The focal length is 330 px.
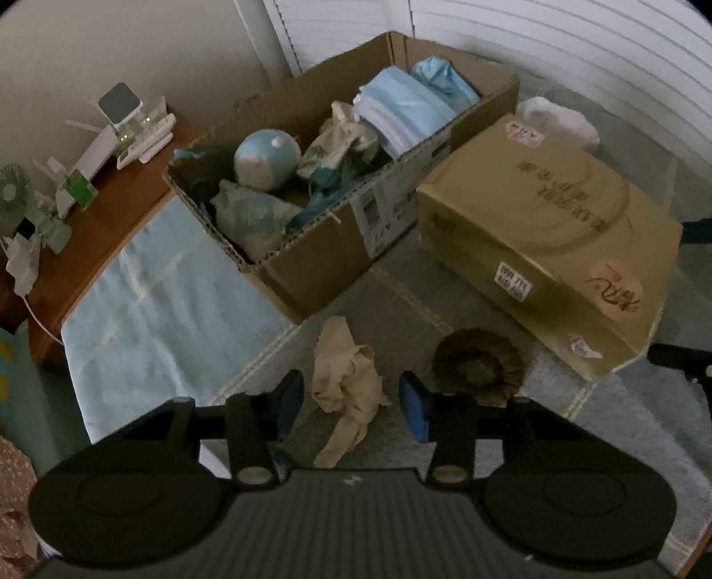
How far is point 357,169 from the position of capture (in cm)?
20.4

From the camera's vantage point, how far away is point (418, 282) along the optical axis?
0.638 feet

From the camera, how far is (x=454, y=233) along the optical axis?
15.6cm

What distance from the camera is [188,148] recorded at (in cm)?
19.4

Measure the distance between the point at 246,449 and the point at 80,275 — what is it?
1.626 feet

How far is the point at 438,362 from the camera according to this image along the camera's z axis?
0.164 metres

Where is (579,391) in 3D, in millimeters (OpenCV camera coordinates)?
(124, 50, 146)

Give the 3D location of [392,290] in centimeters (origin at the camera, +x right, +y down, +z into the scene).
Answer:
(2.3, -0.6, 19.6)

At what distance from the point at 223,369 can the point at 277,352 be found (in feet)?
0.130

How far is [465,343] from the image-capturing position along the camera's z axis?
6.36 inches

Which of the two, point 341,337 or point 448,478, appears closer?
point 448,478

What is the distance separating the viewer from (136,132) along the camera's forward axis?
472 millimetres

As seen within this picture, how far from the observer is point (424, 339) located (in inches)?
7.08

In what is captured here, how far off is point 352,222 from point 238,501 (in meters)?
0.133

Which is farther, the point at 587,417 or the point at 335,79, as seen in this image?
the point at 335,79

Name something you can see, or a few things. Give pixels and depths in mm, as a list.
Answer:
- cardboard box [310, 258]: 155 mm

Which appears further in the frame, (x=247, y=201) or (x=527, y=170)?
(x=247, y=201)

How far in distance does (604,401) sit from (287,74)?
0.965 meters
